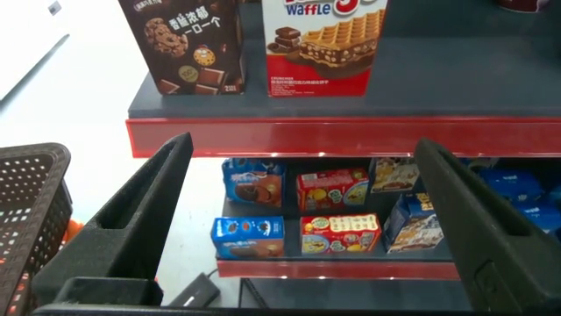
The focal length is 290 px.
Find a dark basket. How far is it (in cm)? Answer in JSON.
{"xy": [47, 207], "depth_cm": 29.8}
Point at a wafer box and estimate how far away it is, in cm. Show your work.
Position in the image: (322, 33)
Edges: (266, 48), (376, 48)
Apparent span = 376 − 266 = 110 px
True span ≈ 9.0 cm
Depth = focal length × true span ÷ apparent span = 290 × 9.0 ÷ 110 = 23.7 cm
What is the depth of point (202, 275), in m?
0.95
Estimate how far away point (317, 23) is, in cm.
21.7
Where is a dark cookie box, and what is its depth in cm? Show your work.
Position in the image: (186, 31)
Edges: (139, 47), (241, 47)
Apparent span = 241 − 139 = 102 px
True span ≈ 8.8 cm
Depth = focal length × true span ÷ apparent span = 290 × 8.8 ÷ 102 = 25.0 cm
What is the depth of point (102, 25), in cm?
195.7
